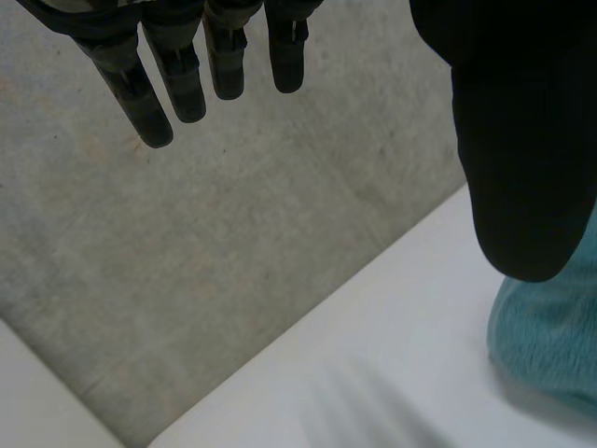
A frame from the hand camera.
measured depth of point column 83, row 261 ... 58.8 cm.
point column 118, row 242 depth ... 59.7 cm.
point column 354, row 174 camera depth ... 67.6 cm.
lens-to-point column 24, row 220 distance ... 56.6 cm.
